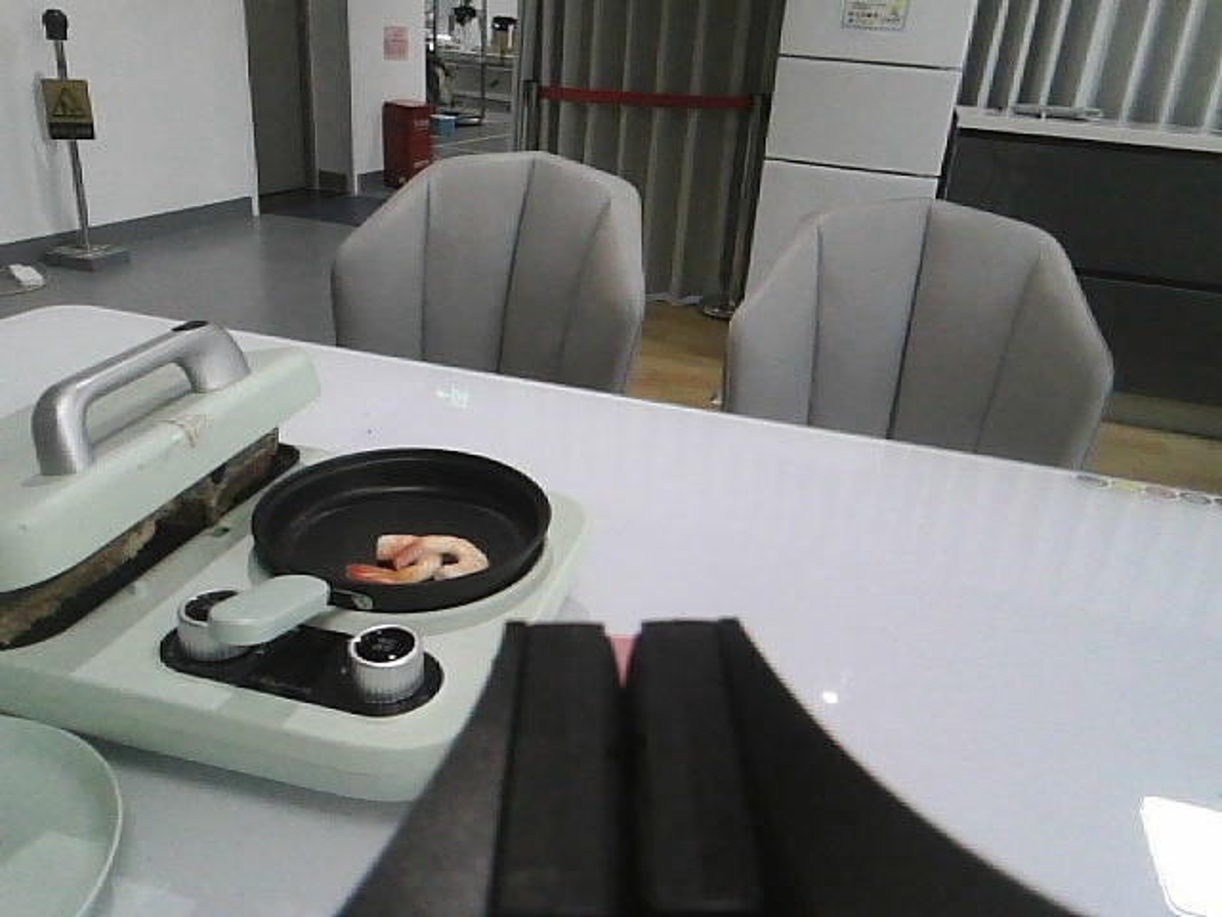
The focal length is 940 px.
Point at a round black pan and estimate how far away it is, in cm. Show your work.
Position in the image: (319, 520)
Opposite edges: (252, 530), (545, 530)
Size in pixels = 545 − 252 = 293 px
Real size ≈ 15.8 cm
Depth = focal length × real size ÷ size in pixels = 940 × 15.8 ÷ 293 = 50.7 cm
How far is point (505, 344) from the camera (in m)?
1.467
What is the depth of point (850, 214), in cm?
130.0
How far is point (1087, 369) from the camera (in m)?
1.149
